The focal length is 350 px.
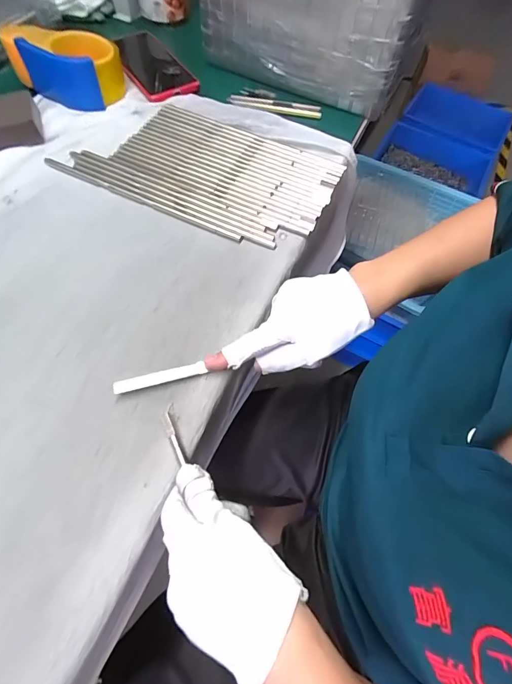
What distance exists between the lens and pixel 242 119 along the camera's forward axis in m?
0.45

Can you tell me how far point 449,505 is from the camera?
0.608 feet

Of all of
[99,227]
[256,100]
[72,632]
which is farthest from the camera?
[256,100]

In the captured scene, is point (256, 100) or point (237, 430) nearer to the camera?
point (237, 430)

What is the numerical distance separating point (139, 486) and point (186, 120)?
42.9 cm

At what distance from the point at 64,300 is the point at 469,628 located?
1.203ft

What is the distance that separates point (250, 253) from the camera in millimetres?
367

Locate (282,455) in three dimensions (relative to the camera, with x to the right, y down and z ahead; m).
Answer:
(0.030, 0.133, 0.417)

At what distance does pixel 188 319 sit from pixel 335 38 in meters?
0.39

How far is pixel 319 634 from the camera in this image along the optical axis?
0.20 meters

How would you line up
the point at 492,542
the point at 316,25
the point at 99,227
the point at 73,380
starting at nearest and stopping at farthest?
the point at 492,542, the point at 73,380, the point at 99,227, the point at 316,25

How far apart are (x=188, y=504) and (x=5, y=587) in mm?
124

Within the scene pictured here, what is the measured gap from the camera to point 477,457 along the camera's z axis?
0.577ft

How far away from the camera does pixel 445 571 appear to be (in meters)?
0.18

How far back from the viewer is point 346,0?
38.6cm

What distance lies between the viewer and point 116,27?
54.7cm

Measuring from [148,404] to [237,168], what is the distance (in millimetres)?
292

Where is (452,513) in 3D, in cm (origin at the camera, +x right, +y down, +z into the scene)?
(10.1, 8.8, 18.3)

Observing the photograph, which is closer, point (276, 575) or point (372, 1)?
point (276, 575)

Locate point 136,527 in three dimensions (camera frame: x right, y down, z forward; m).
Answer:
(-0.084, 0.131, 0.252)

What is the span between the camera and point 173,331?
322 mm

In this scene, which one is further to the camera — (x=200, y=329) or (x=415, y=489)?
(x=200, y=329)

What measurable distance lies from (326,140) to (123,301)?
32.6 cm
